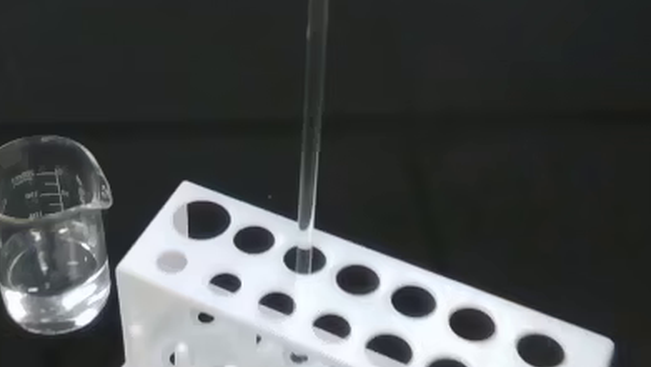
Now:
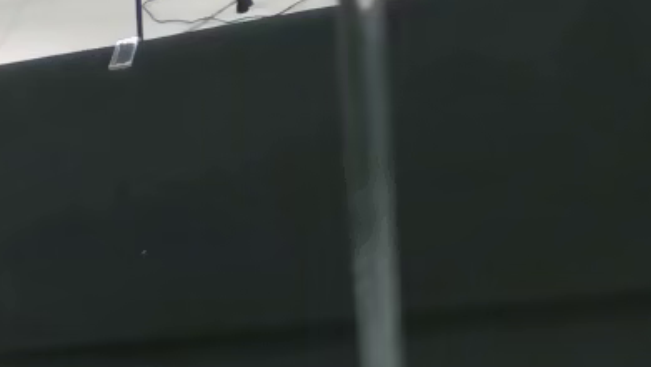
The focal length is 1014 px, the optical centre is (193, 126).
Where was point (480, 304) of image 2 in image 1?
[239, 118]
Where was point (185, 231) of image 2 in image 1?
[41, 53]
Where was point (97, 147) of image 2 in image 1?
out of view
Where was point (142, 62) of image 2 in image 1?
out of view
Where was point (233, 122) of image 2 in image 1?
out of view
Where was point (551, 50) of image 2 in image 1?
out of view
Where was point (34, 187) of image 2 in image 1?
out of view
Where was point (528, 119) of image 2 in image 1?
out of view
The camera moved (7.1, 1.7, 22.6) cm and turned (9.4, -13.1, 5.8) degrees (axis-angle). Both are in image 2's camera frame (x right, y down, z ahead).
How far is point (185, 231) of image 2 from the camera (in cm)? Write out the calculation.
Same point in image 1: (41, 53)
Lens distortion: small
With the camera's turn undone = (41, 53) rotated by (-9.4, 13.1, -5.8) degrees = (276, 224)
Shift in x = 276 - 185 = 91 px
Pixels from centre = 276 - 193 = 83 px
Depth = (focal length × move right - pixels from centre × move ahead) / shift = (1014 × 7.1 - 83 × 22.6) / 91 = (7199.4 - 1875.8) / 91 = 5323.6 / 91 = 58.5 cm
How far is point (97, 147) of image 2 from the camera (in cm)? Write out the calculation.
Same point in image 1: out of view, so can't triangulate
Depth ≈ 68.2 cm
